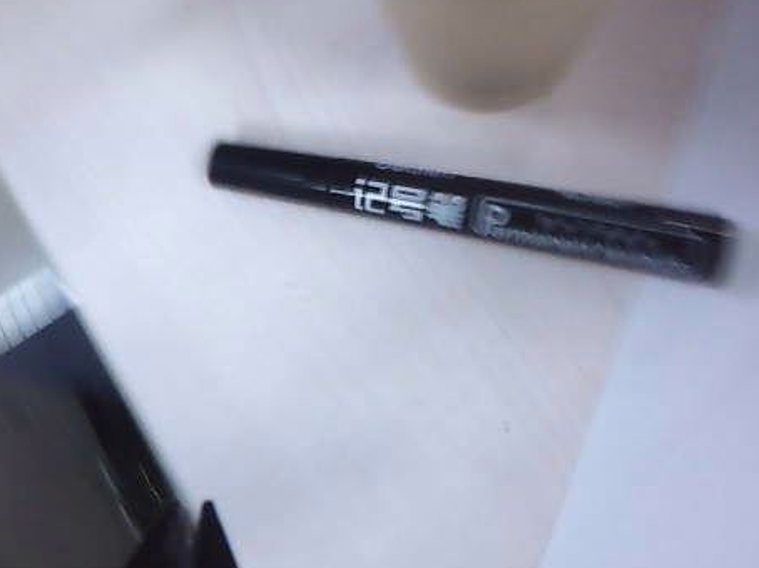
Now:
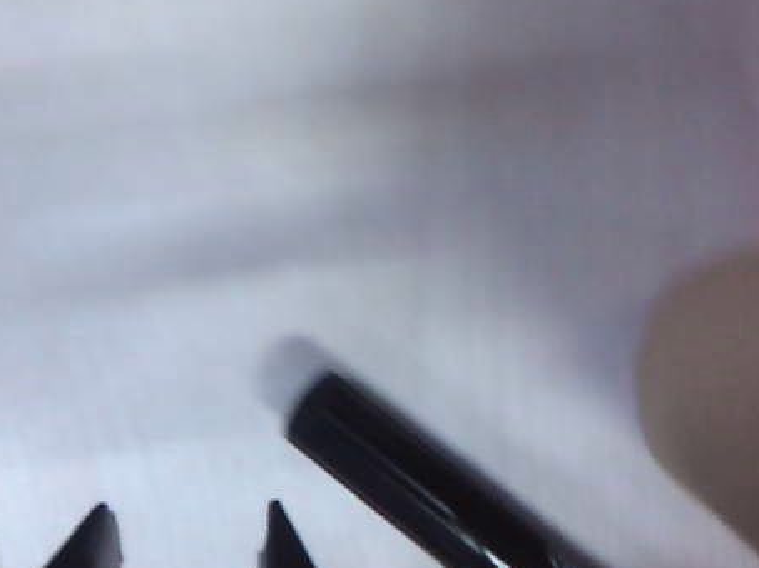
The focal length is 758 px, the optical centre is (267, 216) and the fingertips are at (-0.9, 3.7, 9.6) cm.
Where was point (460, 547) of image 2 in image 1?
[318, 193]
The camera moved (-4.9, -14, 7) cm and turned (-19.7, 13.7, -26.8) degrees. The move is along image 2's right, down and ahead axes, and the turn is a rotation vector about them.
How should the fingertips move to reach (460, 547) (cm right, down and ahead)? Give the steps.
In image 1: (318, 193)
Lens distortion: small
Without the rotation = (318, 193) rotated by (19.7, -13.7, 26.8) degrees = (207, -90)
Shift in y = -90 - 547 = -637 px
Pixels from centre = -90 - 216 = -306 px
Depth = (focal length * move down - pixels from centre * move ahead) / shift = (758 * (-14) - (-306) * 7) / (-637) = (-10612 - (-2142)) / (-637) = -8470 / (-637) = 13.3 cm
Right of the camera = (x - centre x) * depth / focal length = (460 - 267) * 13.3 / 758 = 3.4 cm
Down from the camera = (y - centre y) * depth / focal length = (547 - 216) * 13.3 / 758 = 5.8 cm
From the fingertips = (right, down, depth) - fingertips = (3.4, 5.8, 13.3) - (-0.9, 3.7, 9.6) = (4.3, 2.1, 3.7) cm
Between the fingers? no
